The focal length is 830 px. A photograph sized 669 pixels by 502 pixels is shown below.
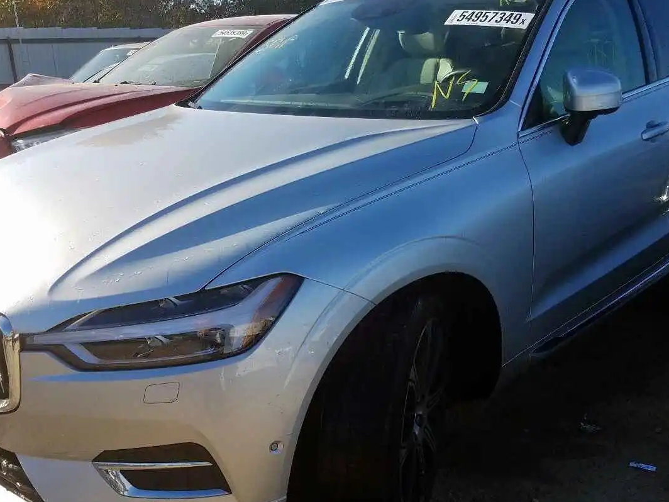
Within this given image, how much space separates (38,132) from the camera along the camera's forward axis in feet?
16.7

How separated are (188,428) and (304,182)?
79 cm

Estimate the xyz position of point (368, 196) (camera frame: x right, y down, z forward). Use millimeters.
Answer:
(94, -151, 2337)

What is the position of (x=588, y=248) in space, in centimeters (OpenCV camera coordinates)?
(97, -1, 317)

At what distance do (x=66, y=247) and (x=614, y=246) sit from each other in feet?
7.15

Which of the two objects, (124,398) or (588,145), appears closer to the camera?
(124,398)

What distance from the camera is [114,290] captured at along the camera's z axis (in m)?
2.00

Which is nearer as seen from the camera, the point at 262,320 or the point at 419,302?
the point at 262,320

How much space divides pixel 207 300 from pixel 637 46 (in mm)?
2567

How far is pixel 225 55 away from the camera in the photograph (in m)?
6.45

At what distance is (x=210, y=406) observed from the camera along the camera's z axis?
77.0 inches

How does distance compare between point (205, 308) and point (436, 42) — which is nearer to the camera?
point (205, 308)

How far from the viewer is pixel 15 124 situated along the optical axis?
5.17 metres

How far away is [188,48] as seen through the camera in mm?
6743

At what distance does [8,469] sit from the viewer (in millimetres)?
2185

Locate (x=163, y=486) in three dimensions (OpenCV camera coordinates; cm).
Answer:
(-42, 58, 205)

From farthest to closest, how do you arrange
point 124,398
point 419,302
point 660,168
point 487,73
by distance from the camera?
point 660,168 → point 487,73 → point 419,302 → point 124,398

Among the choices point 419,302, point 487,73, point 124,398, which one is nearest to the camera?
point 124,398

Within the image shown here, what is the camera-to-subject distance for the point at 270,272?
79.9 inches

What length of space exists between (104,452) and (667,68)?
3037mm

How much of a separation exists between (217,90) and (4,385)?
2.03 meters

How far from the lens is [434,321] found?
100 inches

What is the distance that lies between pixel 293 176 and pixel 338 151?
9.1 inches
